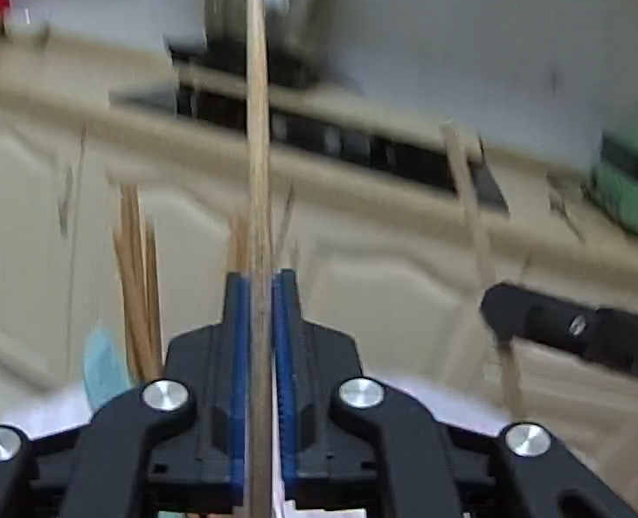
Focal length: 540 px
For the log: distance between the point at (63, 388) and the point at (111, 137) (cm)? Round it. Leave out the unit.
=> 66
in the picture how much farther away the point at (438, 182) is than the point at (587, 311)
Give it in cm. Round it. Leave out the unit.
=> 79
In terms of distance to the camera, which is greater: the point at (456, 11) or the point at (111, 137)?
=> point at (456, 11)
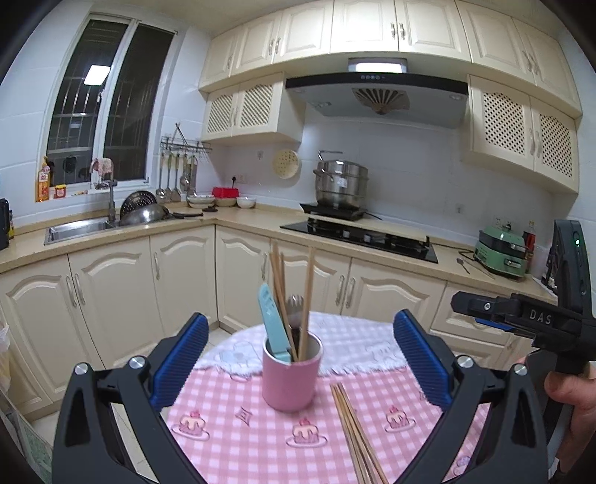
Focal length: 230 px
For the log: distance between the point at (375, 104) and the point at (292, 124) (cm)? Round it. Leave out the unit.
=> 58
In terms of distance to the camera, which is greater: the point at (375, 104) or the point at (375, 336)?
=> point at (375, 104)
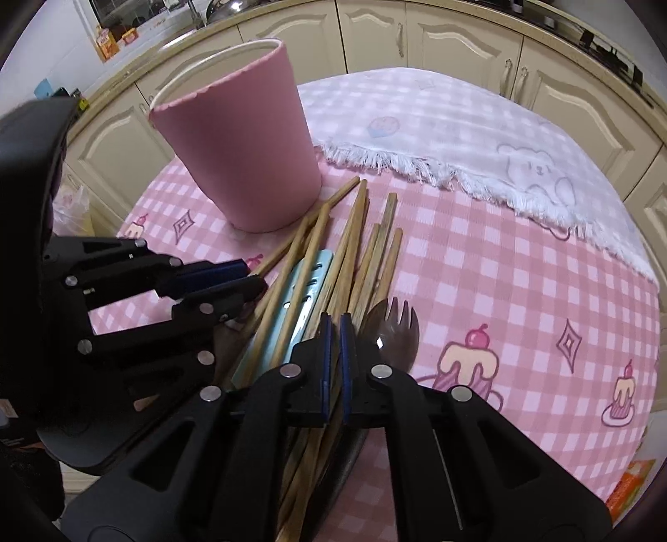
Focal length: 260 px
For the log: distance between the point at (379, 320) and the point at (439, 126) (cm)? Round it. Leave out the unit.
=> 18
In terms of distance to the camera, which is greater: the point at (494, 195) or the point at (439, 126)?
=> point at (439, 126)
